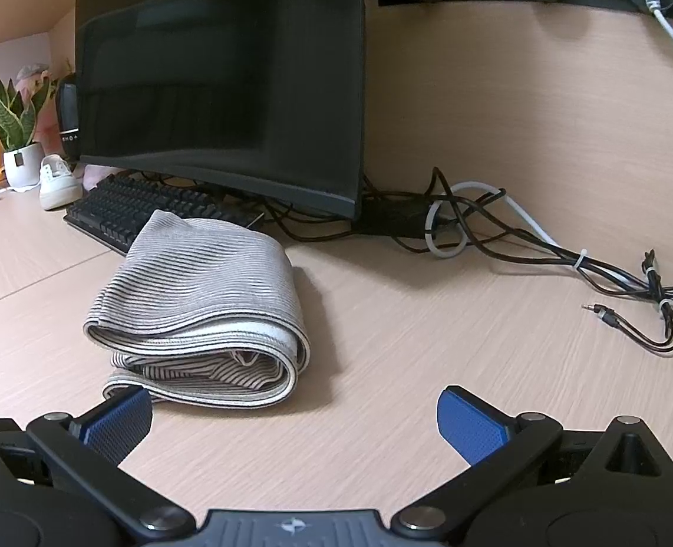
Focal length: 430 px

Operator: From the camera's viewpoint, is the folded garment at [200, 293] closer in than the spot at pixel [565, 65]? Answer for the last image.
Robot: yes
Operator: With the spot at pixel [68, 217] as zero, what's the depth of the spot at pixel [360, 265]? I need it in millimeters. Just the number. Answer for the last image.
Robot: -186
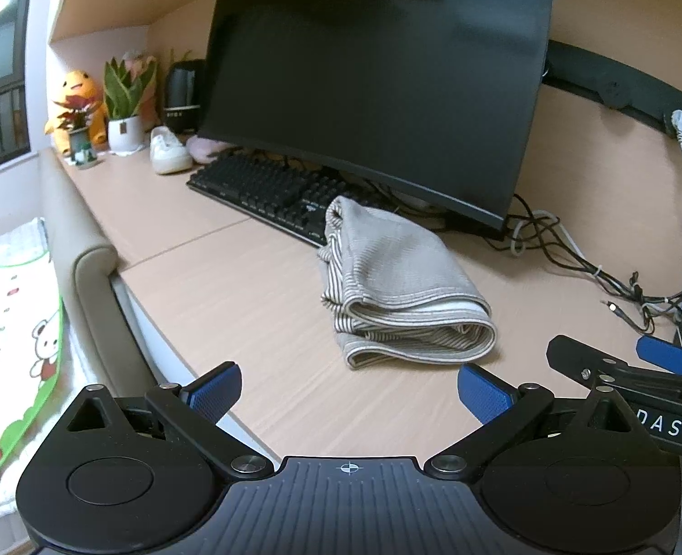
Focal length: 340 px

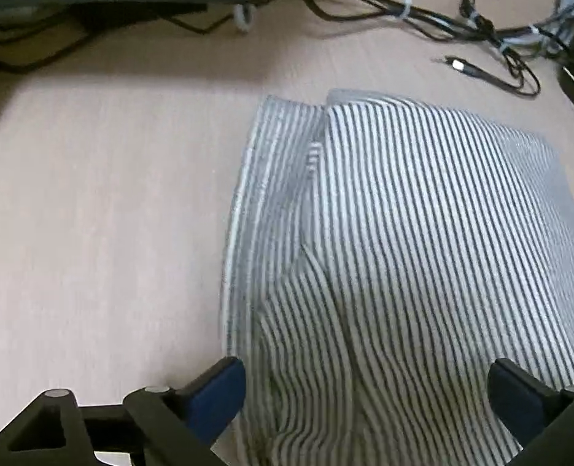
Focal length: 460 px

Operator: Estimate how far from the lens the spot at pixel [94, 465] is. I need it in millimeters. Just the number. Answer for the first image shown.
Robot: 66
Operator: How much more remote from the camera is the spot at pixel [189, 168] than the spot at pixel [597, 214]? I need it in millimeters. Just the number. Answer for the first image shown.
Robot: 112
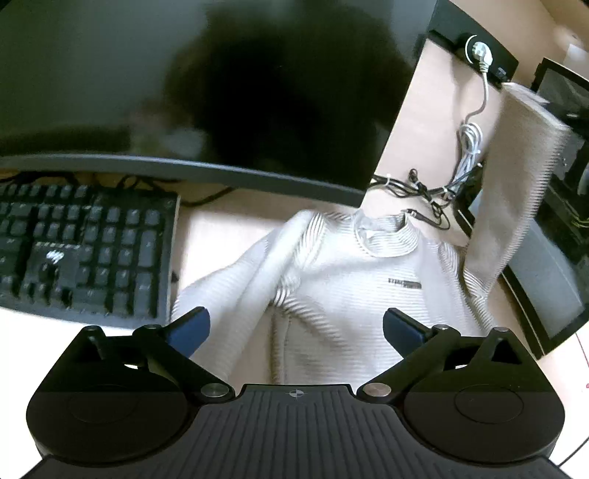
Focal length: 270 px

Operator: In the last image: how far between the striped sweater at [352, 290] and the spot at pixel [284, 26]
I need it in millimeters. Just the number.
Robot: 251
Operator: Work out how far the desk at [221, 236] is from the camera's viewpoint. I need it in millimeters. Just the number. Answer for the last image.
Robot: 297
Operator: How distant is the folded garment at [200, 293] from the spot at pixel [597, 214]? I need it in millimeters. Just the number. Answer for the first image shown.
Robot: 426
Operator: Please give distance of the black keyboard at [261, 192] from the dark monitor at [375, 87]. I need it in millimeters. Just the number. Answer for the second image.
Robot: 256
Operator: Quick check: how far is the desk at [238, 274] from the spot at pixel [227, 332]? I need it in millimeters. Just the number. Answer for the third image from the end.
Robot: 106
